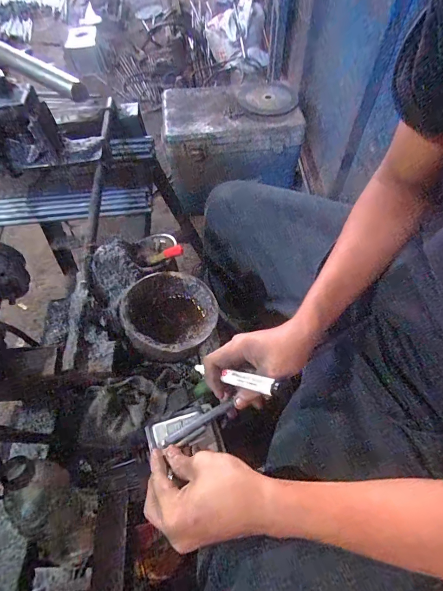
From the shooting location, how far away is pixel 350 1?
3.392 feet

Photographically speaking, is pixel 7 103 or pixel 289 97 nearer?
pixel 7 103

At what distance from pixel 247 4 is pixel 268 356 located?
2.195 meters

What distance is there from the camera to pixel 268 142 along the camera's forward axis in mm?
1148

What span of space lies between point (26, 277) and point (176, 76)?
1.816 metres

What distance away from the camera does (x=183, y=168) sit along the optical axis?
44.81 inches

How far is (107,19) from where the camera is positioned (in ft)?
7.278

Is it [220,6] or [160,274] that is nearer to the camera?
[160,274]

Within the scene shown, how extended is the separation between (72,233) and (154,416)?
74.2cm

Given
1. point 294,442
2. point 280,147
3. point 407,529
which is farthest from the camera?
point 280,147

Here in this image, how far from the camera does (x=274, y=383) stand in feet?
1.140

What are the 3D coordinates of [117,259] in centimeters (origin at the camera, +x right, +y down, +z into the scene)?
(-14.9, -5.2, 47.4)

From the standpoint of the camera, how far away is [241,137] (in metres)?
1.145

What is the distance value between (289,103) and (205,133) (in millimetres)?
329

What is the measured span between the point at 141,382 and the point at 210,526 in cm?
18.6

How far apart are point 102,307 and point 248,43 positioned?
1.906 m

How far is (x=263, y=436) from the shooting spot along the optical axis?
0.416 meters

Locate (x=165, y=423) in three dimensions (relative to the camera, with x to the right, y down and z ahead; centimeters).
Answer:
(-6.7, 15.3, 39.8)

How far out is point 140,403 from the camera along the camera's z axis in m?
0.409

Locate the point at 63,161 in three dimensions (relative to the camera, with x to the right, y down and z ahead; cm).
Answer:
(-26.0, -22.0, 54.6)

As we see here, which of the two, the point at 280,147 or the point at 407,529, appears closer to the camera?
the point at 407,529

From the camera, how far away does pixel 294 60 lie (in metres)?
1.426

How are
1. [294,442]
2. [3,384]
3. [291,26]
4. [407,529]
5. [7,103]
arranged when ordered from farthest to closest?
[291,26], [7,103], [294,442], [3,384], [407,529]
